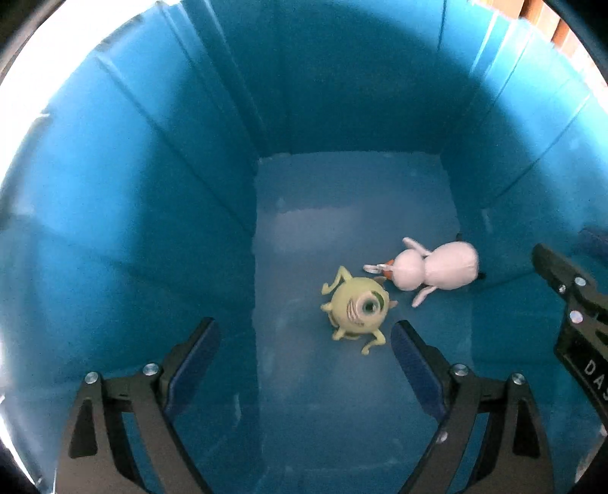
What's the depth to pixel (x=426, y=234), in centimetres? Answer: about 29.8 cm
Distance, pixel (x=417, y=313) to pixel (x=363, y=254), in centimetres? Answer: about 10.8 cm
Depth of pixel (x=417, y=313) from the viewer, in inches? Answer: about 10.9 in
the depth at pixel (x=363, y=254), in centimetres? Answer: about 30.0 cm
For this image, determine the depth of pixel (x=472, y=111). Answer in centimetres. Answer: about 20.6 cm
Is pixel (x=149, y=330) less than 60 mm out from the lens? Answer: nope
